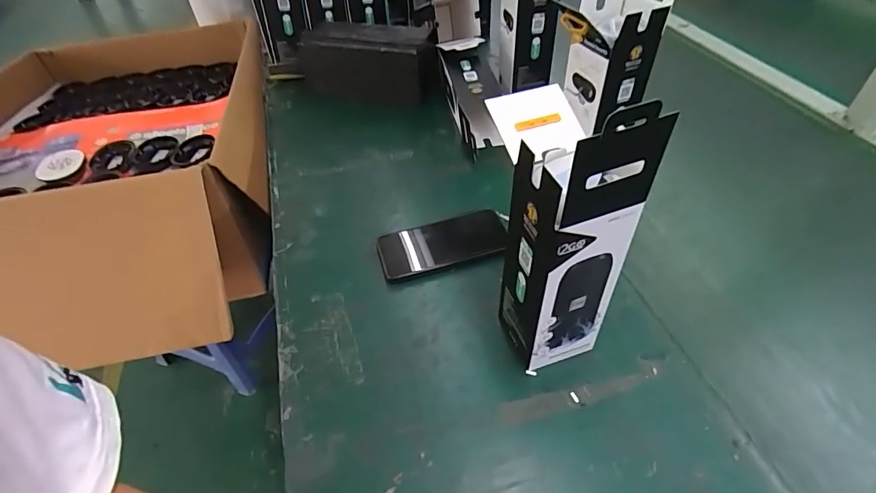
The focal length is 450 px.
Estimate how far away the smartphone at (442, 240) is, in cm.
56.6
